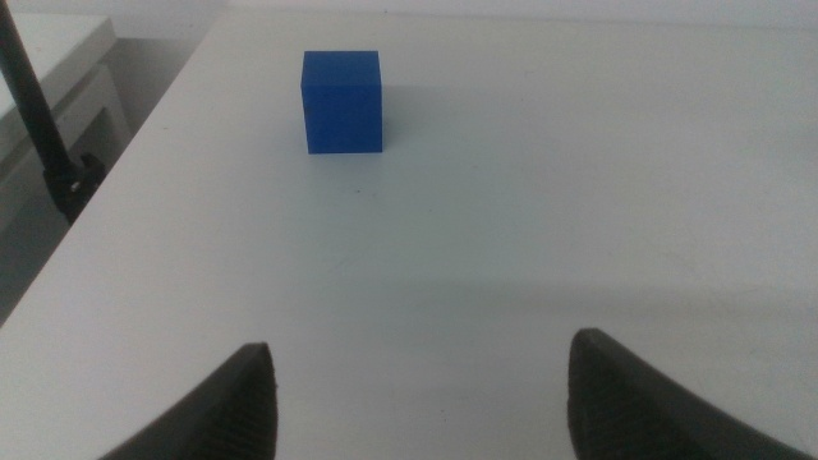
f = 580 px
Judging by the picture, is the blue cube near 341,72 right of the gripper or left of it?
1. left 2. right
1
The blue cube near 341,72 needs to end up where the dark pole near 72,180 is; how far left/right, up/down and forward/back should it go by the camera's axes?
1. right 221mm, down 63mm and forward 80mm 2. left 221mm, down 63mm and forward 80mm 3. right 221mm, up 63mm and forward 80mm 4. left 221mm, up 63mm and forward 80mm
2
